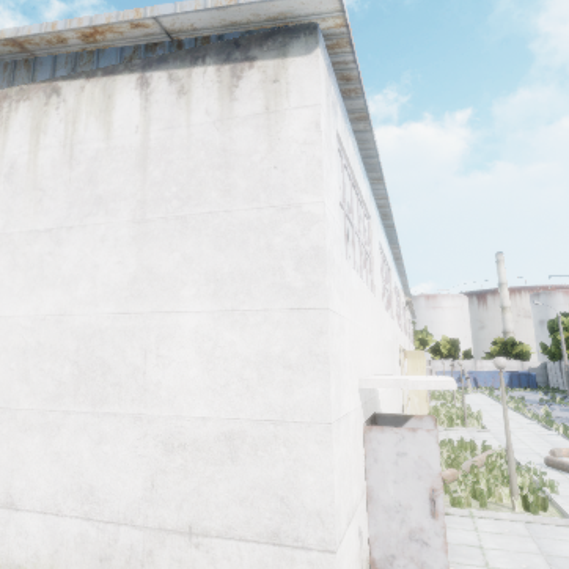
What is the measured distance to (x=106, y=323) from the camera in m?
7.05

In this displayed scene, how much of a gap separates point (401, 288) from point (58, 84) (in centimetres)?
2633

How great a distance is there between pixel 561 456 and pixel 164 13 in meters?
20.3

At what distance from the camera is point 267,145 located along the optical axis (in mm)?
6789

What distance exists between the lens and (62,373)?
23.3 ft

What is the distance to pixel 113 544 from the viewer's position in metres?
6.56

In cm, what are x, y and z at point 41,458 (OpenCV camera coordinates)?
(-342, 240, 701)

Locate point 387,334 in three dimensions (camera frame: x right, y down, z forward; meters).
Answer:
(3.16, 1.47, 16.46)

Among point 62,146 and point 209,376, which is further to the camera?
point 62,146

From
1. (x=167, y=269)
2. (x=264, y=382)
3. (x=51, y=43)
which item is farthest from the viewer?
(x=51, y=43)

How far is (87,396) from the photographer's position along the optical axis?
6958 millimetres

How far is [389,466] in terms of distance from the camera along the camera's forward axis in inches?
345

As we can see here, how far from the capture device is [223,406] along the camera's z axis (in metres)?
6.45

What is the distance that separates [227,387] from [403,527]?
4.17 m

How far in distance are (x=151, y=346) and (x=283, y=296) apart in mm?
1961

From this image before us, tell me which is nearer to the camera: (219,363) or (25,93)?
(219,363)

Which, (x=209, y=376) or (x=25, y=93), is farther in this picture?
(x=25, y=93)

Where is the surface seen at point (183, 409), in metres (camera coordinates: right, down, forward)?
(-1.34, 1.58, 6.58)

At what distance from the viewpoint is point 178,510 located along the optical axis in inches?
252

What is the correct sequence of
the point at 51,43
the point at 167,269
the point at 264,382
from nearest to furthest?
the point at 264,382 < the point at 167,269 < the point at 51,43

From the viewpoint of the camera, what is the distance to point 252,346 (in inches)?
254

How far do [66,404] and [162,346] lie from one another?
1680 millimetres

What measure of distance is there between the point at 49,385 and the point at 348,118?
280 inches
